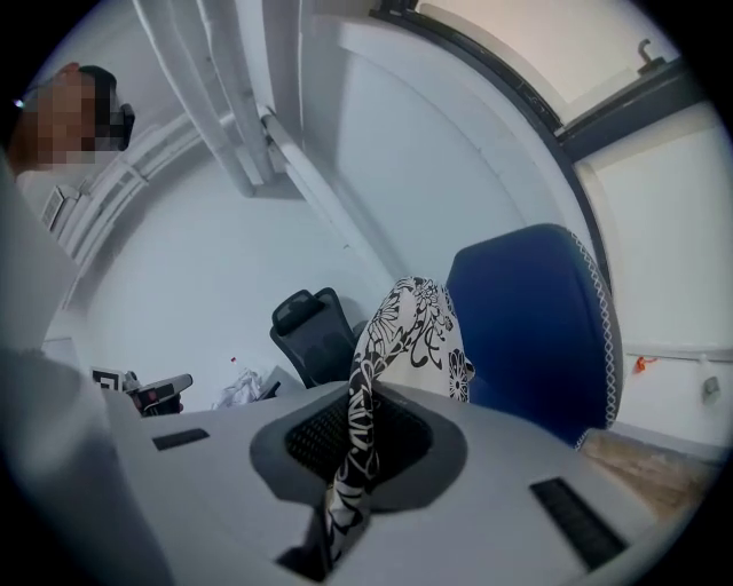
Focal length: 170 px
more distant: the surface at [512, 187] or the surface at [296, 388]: the surface at [296, 388]
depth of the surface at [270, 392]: 66.5 centimeters
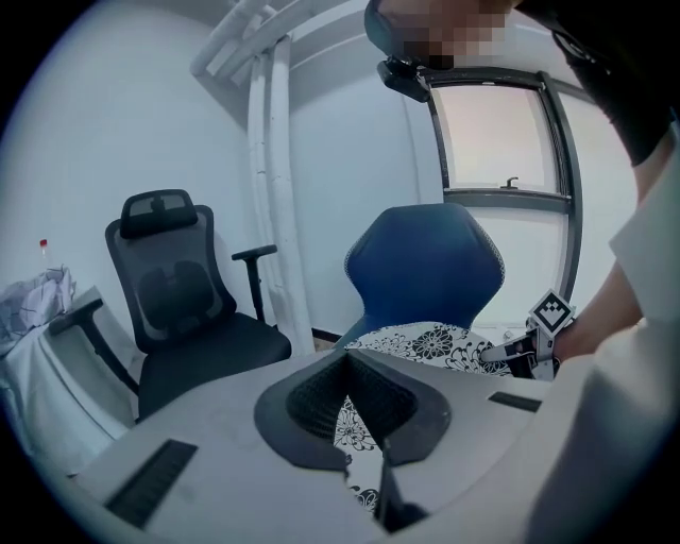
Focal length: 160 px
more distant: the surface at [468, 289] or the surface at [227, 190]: the surface at [227, 190]
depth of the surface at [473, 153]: 63.1 centimeters
